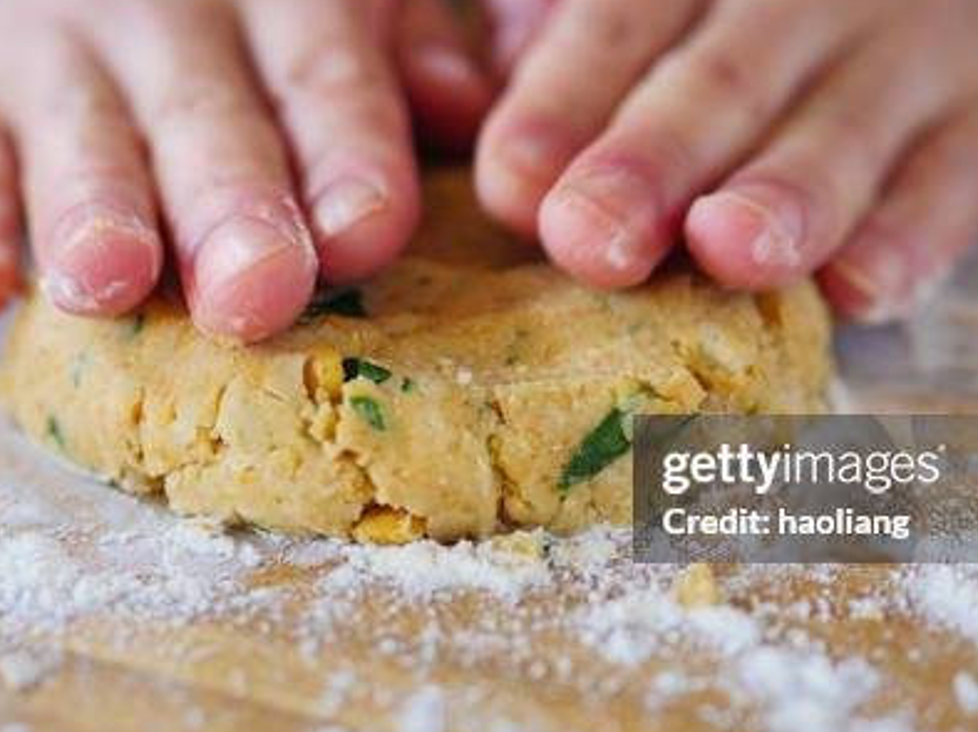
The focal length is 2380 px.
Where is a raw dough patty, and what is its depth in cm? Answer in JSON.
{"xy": [410, 393], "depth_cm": 35.5}
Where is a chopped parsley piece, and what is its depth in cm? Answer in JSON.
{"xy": [601, 445], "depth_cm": 35.8}
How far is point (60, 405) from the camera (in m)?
0.375
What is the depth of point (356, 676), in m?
0.327
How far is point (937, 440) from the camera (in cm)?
38.7
